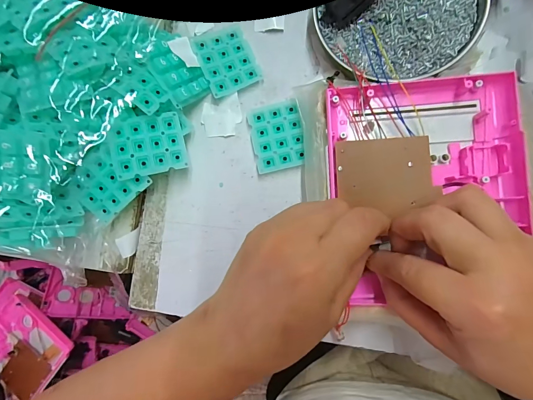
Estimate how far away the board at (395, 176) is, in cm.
23.2
